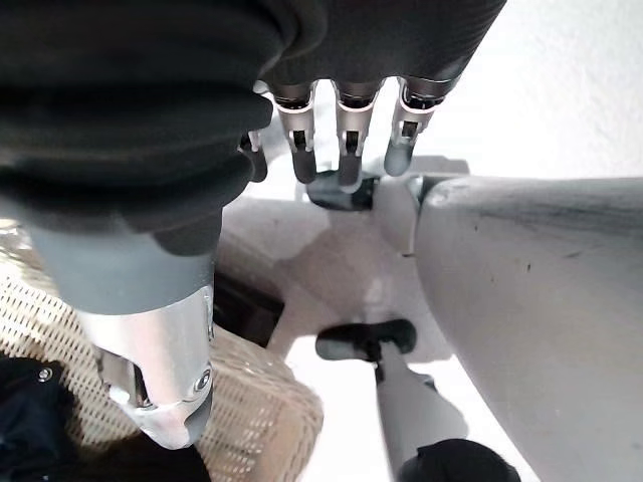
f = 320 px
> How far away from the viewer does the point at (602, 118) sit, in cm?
53.4
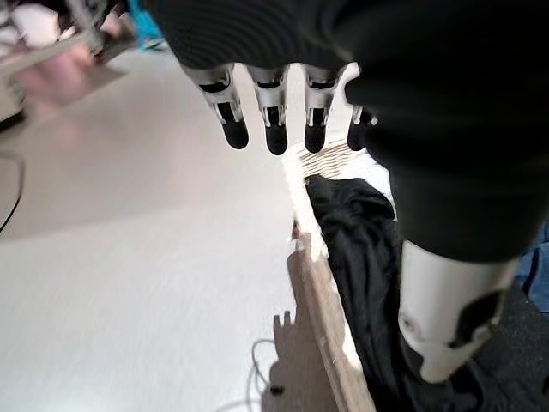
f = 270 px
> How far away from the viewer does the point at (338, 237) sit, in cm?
29.5
